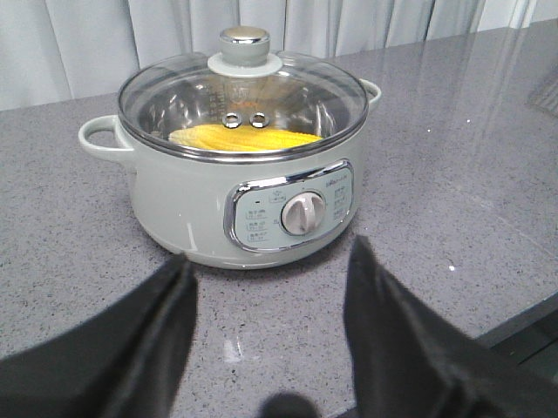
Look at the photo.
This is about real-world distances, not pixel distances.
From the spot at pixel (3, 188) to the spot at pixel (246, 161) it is 358 millimetres.
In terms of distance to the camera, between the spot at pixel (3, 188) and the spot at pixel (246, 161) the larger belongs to the spot at pixel (3, 188).
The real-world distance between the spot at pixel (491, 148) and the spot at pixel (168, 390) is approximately 624 millimetres.
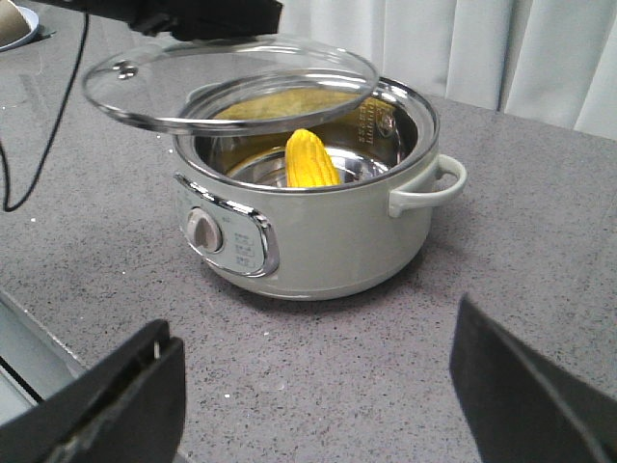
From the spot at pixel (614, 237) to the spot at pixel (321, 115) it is 363 millimetres.
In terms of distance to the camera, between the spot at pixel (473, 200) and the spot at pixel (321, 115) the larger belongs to the spot at pixel (473, 200).
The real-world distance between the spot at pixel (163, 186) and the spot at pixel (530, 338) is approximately 439 millimetres.
